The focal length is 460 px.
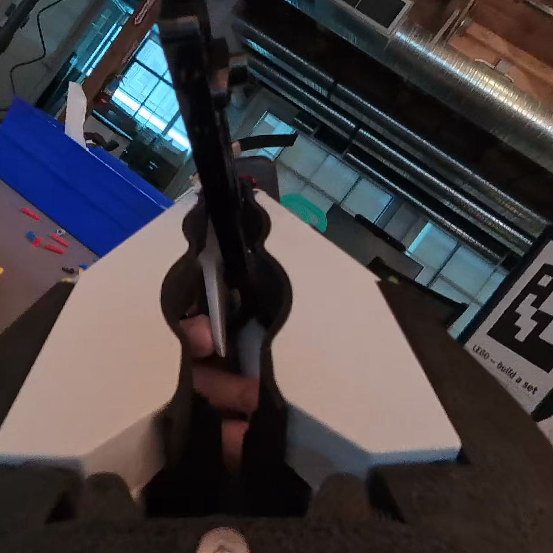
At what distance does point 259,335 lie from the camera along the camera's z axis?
9.37 inches

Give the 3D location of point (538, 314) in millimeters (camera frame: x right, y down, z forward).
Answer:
(396, 52, 762)

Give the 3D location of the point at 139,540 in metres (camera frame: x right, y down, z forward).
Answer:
(-0.015, 0.029, 0.053)

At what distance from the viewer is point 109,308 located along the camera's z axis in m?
0.086

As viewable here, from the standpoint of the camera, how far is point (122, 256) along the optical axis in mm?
99

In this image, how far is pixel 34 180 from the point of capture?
57.6cm

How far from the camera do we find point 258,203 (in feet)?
0.404

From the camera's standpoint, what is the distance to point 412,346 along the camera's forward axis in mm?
84

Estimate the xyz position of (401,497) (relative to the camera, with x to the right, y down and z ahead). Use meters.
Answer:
(0.015, 0.028, 0.065)

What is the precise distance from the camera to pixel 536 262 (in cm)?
82.9

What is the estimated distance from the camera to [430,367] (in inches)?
3.20

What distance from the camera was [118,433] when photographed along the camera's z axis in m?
0.066
